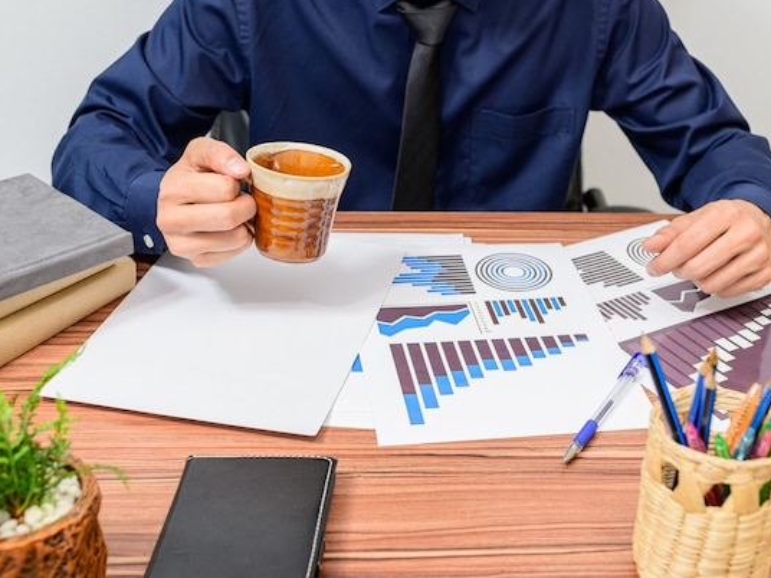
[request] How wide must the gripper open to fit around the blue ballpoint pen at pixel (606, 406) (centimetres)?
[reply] 0.9 cm
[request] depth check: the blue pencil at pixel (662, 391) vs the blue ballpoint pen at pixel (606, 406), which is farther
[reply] the blue ballpoint pen
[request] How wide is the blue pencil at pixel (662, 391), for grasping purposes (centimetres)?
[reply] 0.7 cm
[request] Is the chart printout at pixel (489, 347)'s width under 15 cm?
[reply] no
